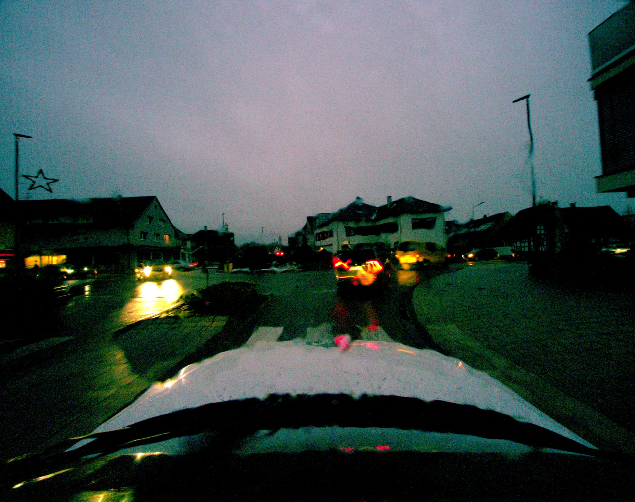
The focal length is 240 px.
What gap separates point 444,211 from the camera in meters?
37.1

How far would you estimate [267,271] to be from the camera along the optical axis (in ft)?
55.9

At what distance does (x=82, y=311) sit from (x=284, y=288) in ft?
20.2

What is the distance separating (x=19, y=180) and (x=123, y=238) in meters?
26.9

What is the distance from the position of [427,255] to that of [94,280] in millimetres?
36494

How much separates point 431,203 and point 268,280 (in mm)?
33506

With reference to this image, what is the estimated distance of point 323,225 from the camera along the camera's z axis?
1870 inches

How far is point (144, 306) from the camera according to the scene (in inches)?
285

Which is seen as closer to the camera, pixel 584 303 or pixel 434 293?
pixel 584 303

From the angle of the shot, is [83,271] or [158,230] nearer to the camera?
[83,271]

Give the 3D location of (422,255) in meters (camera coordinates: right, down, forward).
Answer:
(7.10, 0.39, 16.72)

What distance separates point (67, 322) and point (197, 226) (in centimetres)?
372

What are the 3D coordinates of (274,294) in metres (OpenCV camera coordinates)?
(-1.68, 1.55, 8.31)

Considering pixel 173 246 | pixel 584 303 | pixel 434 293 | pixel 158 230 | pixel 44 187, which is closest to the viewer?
pixel 584 303

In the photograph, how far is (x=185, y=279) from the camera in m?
15.1

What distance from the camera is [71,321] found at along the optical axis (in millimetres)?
5897

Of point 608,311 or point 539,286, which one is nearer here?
point 608,311

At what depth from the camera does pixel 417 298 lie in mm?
6781

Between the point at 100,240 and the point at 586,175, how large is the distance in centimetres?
5005

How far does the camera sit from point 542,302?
5.31m

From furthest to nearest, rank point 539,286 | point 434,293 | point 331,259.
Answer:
point 331,259 → point 539,286 → point 434,293

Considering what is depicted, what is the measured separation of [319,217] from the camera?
169 ft

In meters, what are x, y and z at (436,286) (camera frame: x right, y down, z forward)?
(3.96, 1.27, 8.17)
